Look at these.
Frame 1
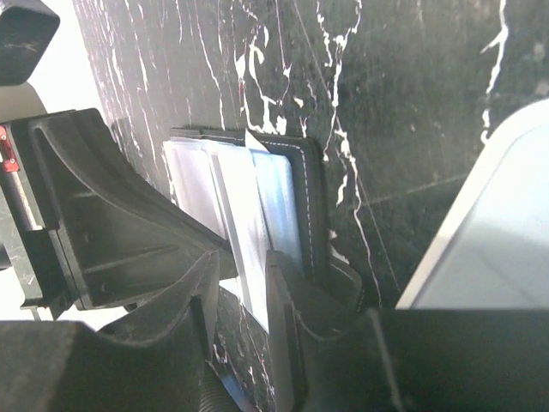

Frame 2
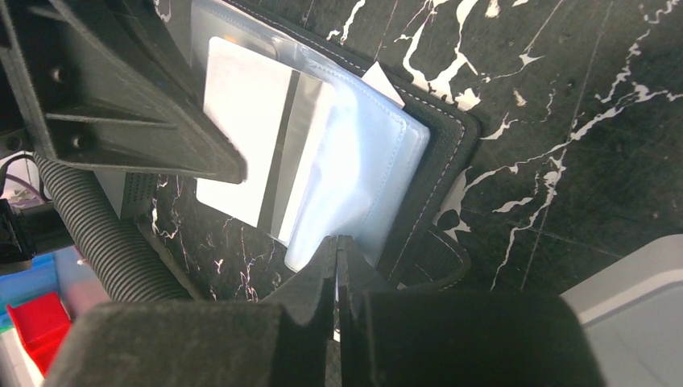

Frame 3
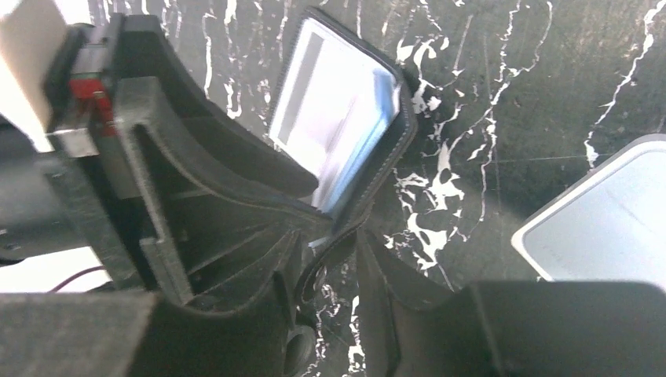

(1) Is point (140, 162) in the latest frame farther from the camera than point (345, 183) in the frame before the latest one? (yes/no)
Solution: No
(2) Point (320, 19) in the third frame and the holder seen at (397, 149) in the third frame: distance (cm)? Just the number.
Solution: 11.6
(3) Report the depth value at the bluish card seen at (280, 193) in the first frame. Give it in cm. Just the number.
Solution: 13.7
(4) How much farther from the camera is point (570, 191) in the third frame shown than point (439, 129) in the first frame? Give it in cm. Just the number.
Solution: 5.8
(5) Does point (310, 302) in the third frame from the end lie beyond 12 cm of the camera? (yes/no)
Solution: No
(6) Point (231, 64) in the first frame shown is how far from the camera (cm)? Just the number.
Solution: 15.5
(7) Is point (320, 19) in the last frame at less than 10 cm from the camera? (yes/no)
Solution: No
